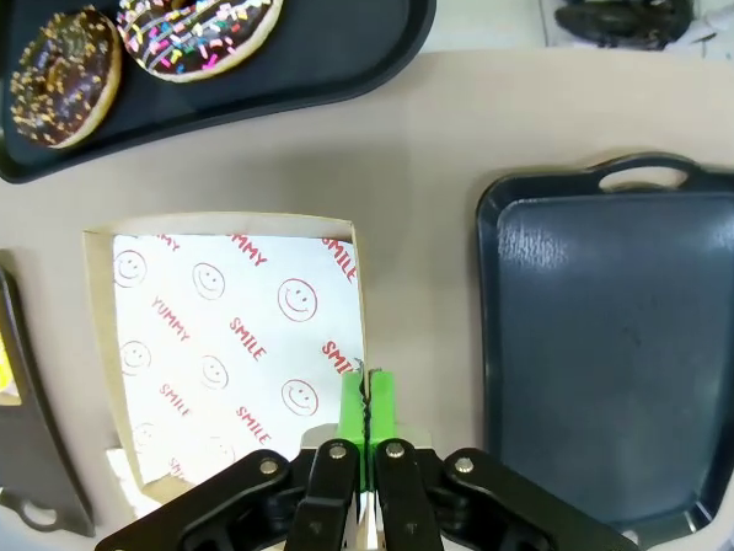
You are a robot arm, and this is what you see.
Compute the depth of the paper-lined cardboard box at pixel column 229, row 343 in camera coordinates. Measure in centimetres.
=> 17.5 cm, roughly.
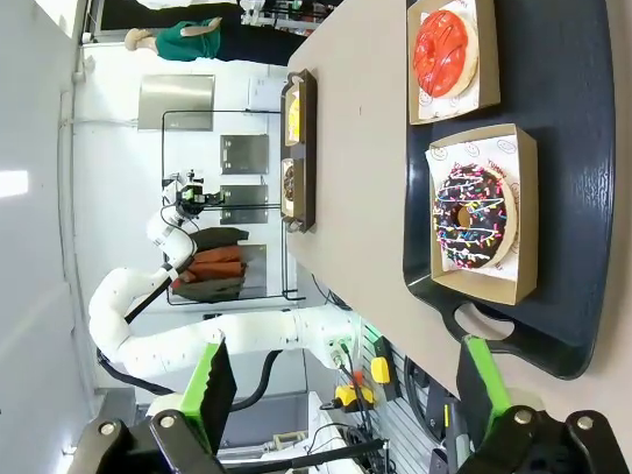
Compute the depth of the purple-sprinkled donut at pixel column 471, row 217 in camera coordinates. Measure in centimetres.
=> 36.2 cm, roughly.
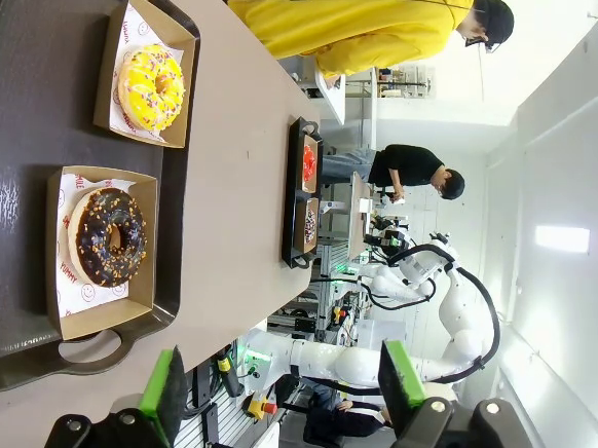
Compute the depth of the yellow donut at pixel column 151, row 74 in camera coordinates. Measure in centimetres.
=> 33.5 cm, roughly.
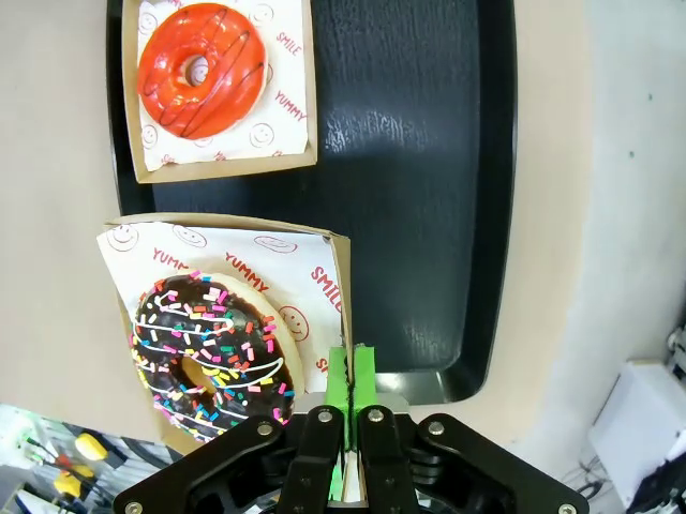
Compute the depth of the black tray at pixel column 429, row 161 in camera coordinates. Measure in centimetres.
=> 26.8 cm, roughly.
